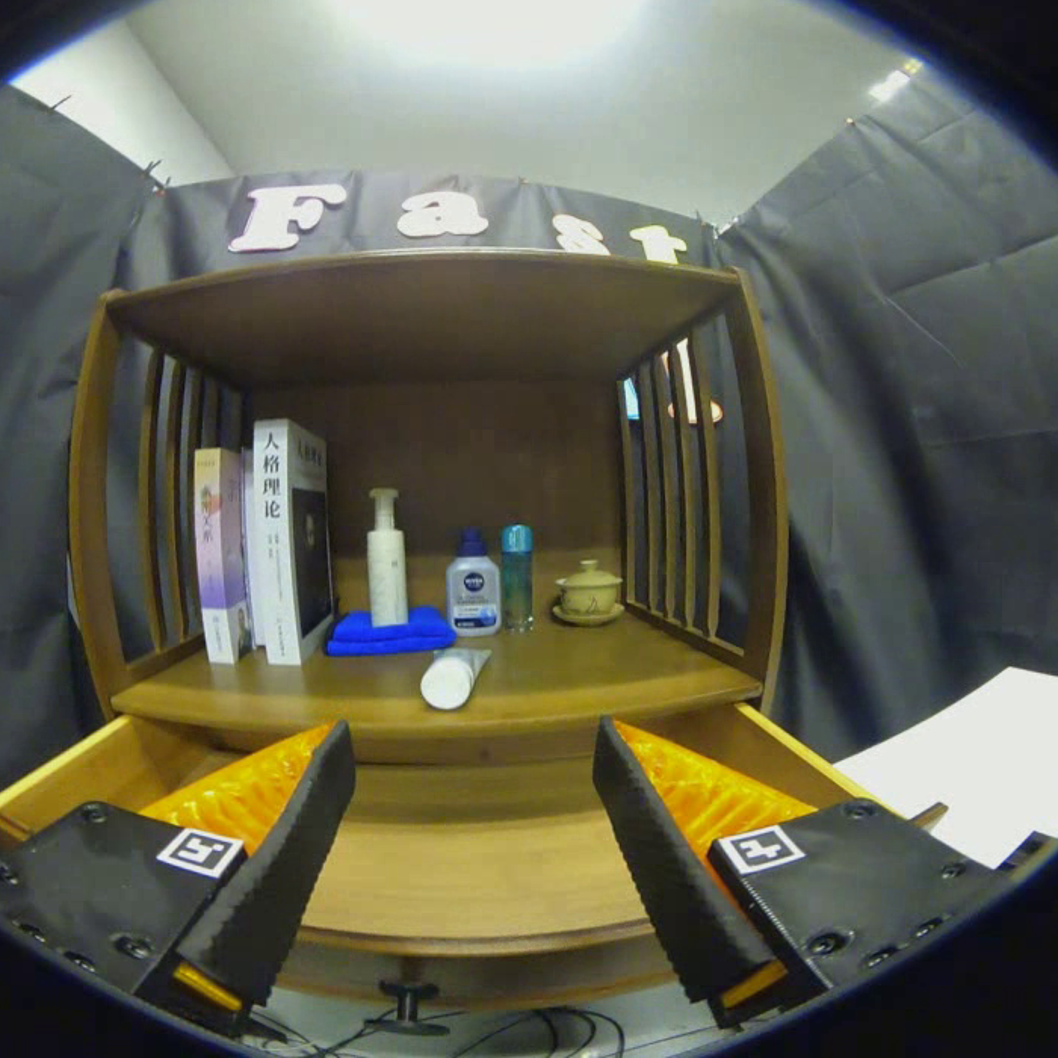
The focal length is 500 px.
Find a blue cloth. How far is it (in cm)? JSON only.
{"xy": [358, 640], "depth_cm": 48.8}
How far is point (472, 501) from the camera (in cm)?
66.6
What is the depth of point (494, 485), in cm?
66.9
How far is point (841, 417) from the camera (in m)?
0.955
